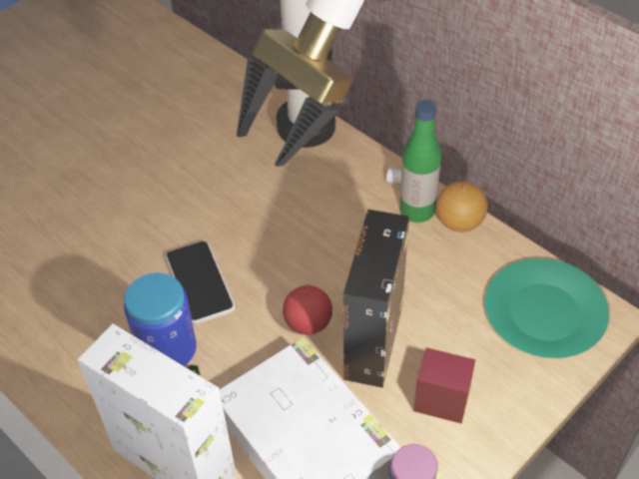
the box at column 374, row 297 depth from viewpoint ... 1.21 m
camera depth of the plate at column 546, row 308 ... 1.44 m
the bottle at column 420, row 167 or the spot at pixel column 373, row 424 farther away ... The bottle at column 420, row 167
